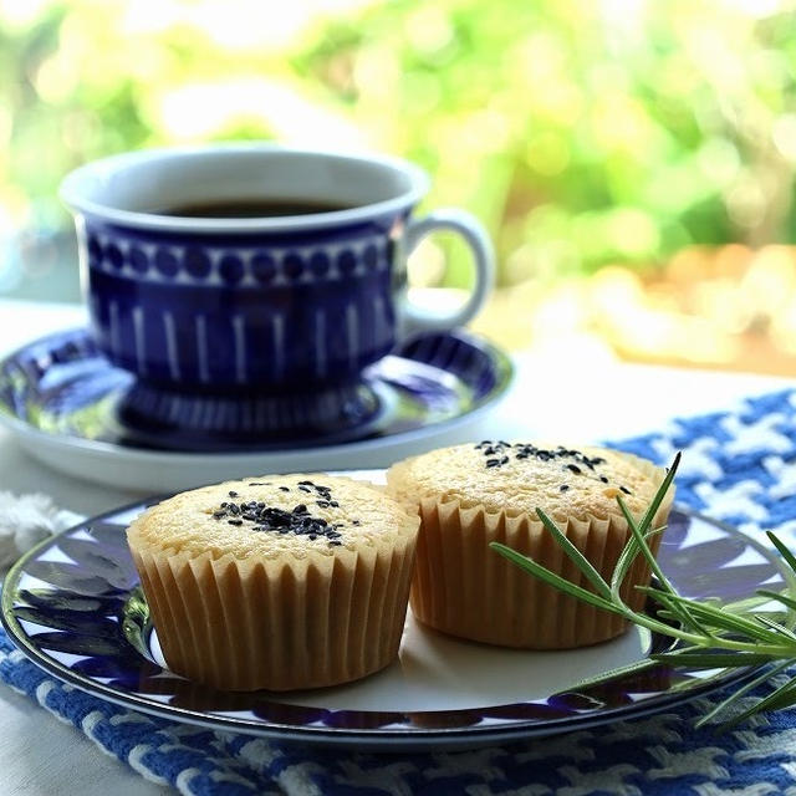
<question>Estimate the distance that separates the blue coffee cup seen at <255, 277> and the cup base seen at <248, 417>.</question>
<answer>around 4.2 cm</answer>
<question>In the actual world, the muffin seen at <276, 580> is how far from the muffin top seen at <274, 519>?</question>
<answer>around 1.9 cm</answer>
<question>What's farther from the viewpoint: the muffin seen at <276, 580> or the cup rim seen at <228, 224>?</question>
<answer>the cup rim</answer>
